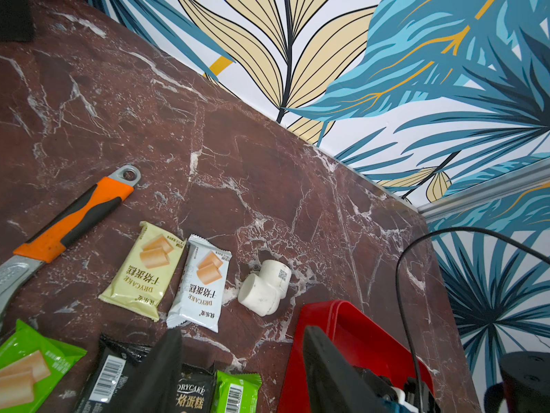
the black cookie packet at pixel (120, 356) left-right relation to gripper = left
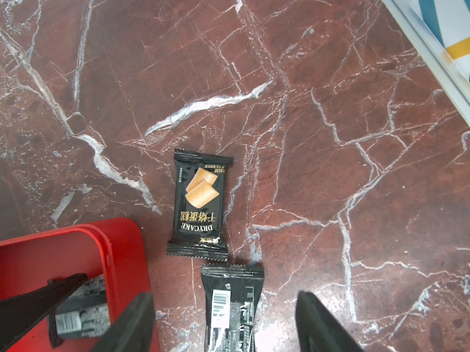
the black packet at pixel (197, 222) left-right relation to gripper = left
